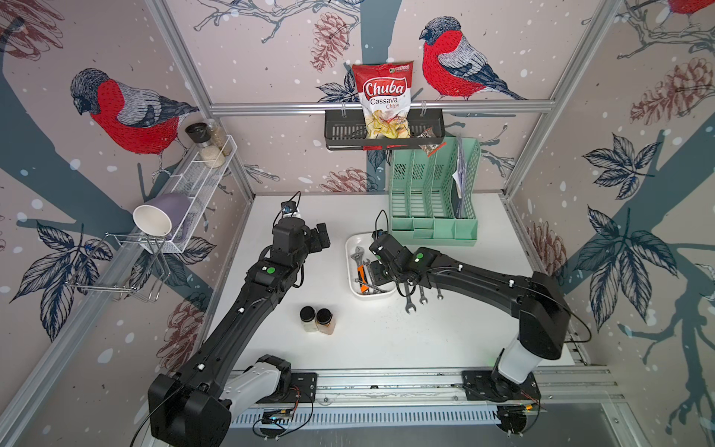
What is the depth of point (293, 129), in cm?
102.9
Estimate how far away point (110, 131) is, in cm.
62.1
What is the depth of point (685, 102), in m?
0.575
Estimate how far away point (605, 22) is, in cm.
74.8
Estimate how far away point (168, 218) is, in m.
0.622
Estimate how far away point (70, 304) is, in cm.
53.2
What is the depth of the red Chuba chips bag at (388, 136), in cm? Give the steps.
Opposite edges: (366, 137), (409, 136)
True span ≈ 14.4 cm
Span in pixels = √((409 - 366)² + (137 - 136)²) = 43 px
Focal length ≈ 270 px
Distance from the camera = focal length · true span / span in pixels = 270 · 14.4 / 43 = 90.4 cm
